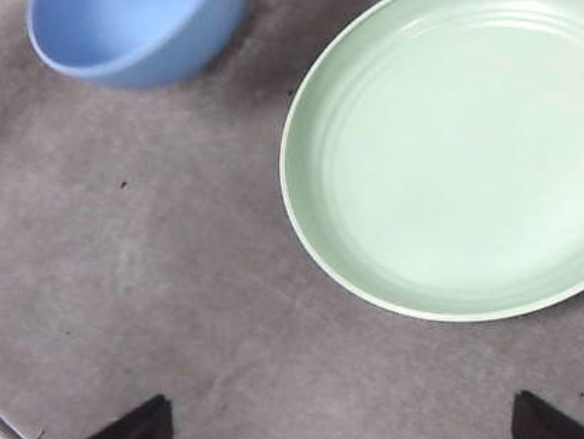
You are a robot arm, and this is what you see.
**pointing at the blue bowl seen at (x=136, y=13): required horizontal and vertical move
(in millimetres) Roughly is fine. Number only. Use signs: + is right and down.**
(-131, -70)

**What's the along-axis gap between the gripper tips and the green plate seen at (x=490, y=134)? (in millimetres) Roughly is fine. Number only.**
234

**left or right to line up w/ the green plate?**
right

**Determine the vertical component, in the gripper camera image, of the green plate's offset from the gripper's pointing line. (in millimetres) Roughly is fine. Number only. Positive means down.**
-12

**would 700mm of forward travel leave the gripper short of the blue bowl**
no

